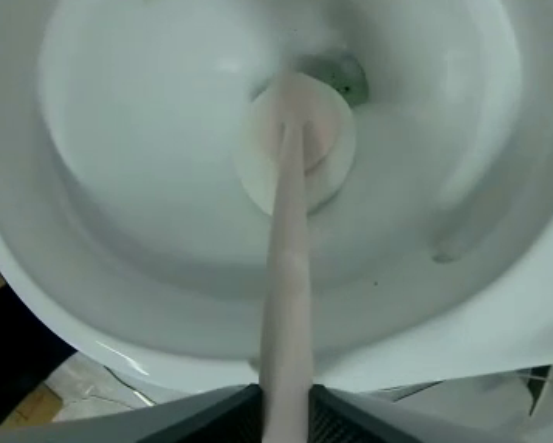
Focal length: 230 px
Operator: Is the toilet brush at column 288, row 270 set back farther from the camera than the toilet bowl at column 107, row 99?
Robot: No
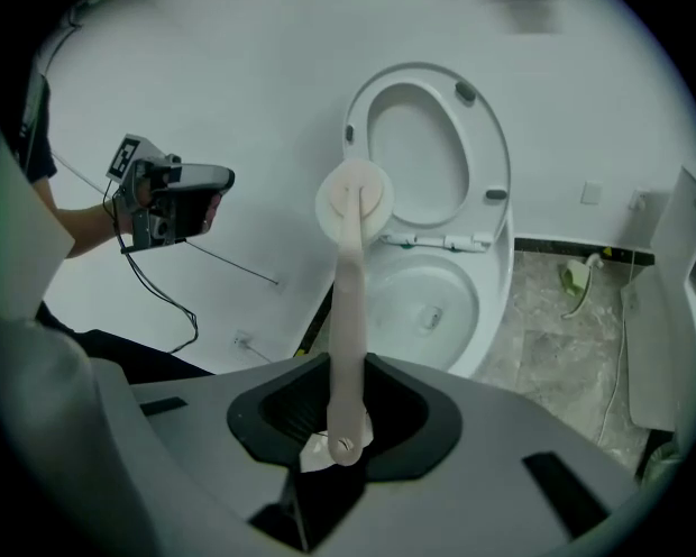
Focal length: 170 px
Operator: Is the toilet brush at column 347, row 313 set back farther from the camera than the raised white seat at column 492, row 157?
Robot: No
